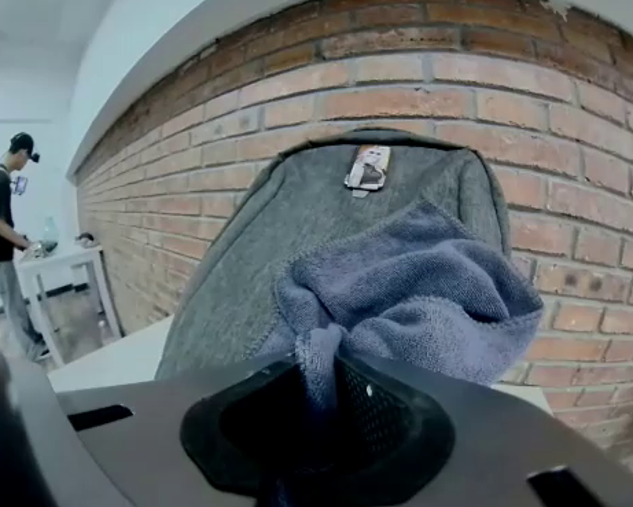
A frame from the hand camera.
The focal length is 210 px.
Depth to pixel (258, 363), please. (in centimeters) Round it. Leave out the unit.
9

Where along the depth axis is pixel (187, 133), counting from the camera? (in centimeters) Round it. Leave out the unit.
46

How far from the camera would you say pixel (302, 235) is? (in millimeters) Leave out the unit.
186

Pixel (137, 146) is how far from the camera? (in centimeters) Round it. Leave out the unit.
61

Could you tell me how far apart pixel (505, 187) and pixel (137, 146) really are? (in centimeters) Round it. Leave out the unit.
107

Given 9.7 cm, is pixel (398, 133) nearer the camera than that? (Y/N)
N

